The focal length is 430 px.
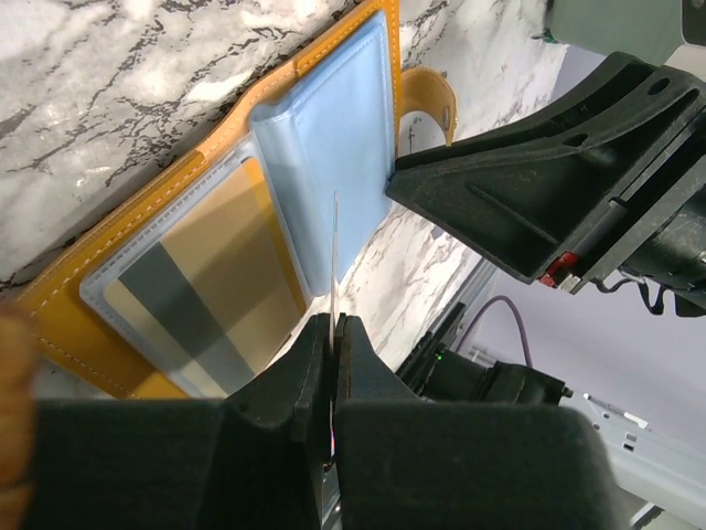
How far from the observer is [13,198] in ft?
0.277

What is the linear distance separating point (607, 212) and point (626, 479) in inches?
12.88

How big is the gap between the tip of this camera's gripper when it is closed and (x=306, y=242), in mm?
33

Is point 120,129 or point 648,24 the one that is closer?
point 120,129

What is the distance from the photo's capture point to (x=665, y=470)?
0.375 m

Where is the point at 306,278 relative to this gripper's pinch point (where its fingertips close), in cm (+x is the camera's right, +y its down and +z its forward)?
(-1.4, -1.5, 2.9)

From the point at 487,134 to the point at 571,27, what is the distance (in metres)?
0.235

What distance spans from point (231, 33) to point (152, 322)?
7.9cm

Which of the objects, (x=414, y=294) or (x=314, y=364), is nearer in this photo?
(x=314, y=364)

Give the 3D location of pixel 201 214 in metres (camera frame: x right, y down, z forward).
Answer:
(-0.042, -0.015, 0.116)

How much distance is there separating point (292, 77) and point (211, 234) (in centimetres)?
5.3

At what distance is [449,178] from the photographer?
0.621 ft

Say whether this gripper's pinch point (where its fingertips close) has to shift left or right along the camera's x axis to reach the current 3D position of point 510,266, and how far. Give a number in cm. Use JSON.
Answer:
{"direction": "right", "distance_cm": 7.8}

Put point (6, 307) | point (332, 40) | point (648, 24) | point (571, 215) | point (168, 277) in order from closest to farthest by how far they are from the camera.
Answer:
point (6, 307) < point (168, 277) < point (332, 40) < point (571, 215) < point (648, 24)

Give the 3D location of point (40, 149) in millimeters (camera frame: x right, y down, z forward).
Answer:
(-63, -24, 85)

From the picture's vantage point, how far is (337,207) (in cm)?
16.8

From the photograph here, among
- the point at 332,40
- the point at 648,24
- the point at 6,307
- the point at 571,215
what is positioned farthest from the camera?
the point at 648,24

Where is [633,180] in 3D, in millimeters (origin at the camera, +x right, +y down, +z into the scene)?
(110, -36, 170)

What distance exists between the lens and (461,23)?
23.0 centimetres

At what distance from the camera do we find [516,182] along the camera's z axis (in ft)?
0.611

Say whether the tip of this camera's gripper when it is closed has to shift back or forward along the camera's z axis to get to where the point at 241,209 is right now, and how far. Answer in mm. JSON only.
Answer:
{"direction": "back", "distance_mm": 21}

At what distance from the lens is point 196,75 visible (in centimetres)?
10.8

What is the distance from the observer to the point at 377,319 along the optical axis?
30.8 cm

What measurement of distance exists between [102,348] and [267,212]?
2.39 inches

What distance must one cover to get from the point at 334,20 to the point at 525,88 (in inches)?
12.94

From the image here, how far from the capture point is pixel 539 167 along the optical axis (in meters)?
0.181

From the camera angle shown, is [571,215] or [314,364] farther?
[571,215]
